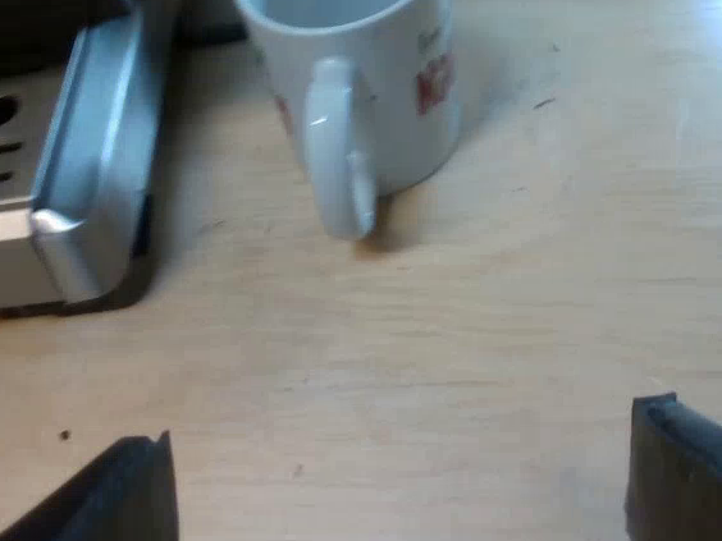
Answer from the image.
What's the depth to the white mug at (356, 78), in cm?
approximately 29.3 cm
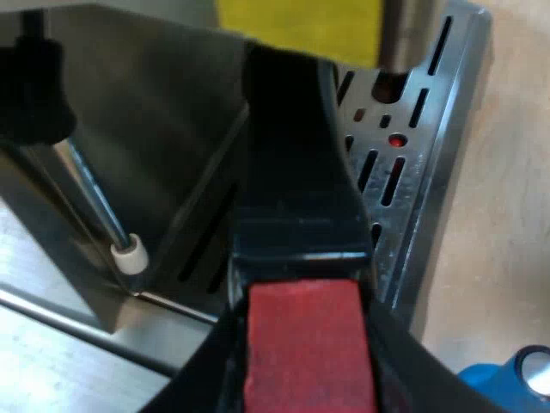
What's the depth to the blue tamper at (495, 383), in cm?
approximately 23.1 cm
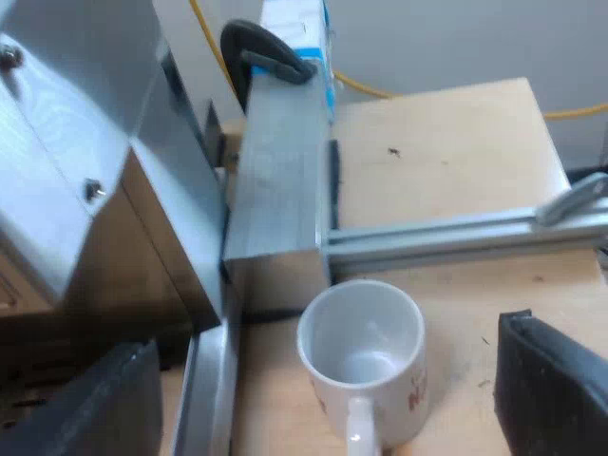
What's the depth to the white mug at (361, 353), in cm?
approximately 43.5 cm
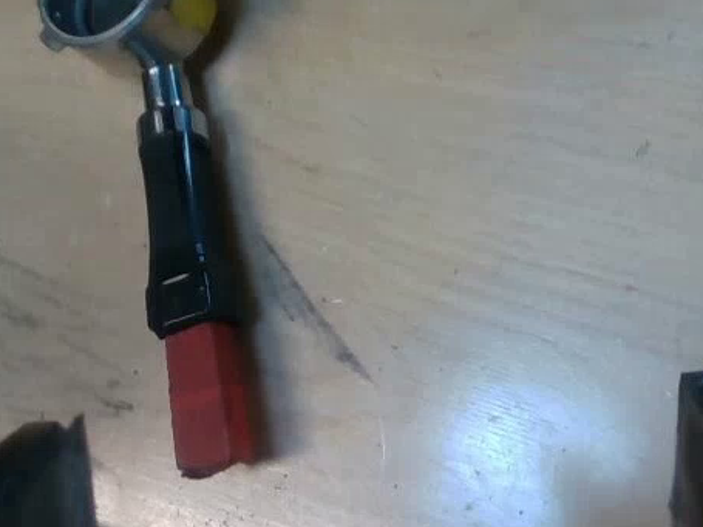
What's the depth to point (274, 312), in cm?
approximately 33.5 cm
